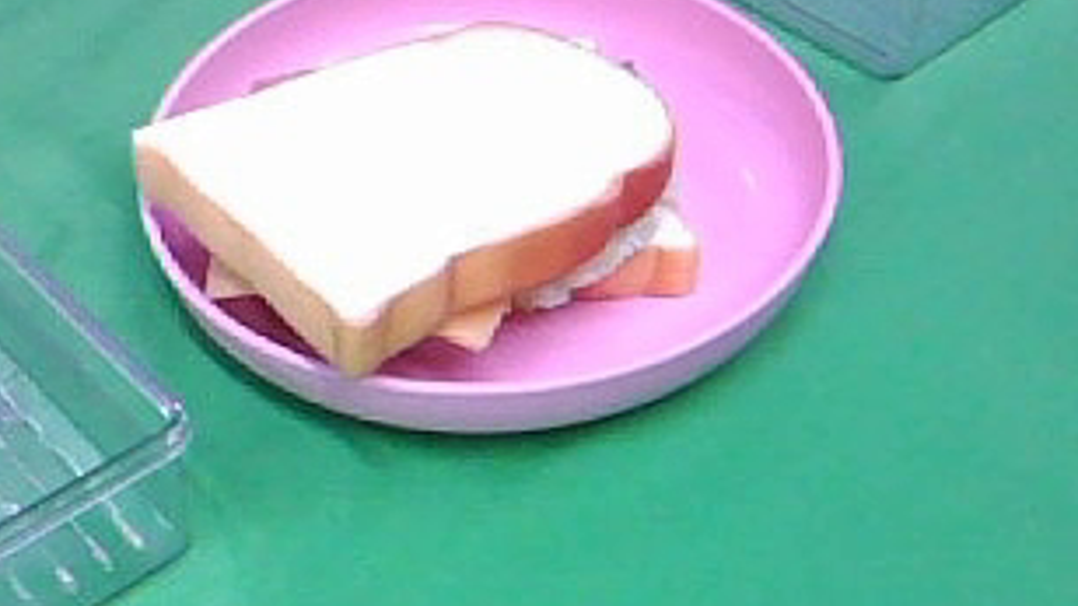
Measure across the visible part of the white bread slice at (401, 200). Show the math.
Real span ≈ 13.6 cm
Endpoints: (223, 258), (666, 114)
Apparent span = √((666 - 223)² + (258 - 114)²) = 466 px
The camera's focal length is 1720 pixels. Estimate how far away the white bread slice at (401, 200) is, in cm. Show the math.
Distance = focal length · real span / apparent span = 1720 · 13.6 / 466 = 50.2 cm
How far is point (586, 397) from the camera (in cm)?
46.9
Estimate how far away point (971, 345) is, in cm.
50.7
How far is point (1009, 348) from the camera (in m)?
0.505
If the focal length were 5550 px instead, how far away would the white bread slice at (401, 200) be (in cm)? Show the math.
Distance = focal length · real span / apparent span = 5550 · 13.6 / 466 = 162.0 cm
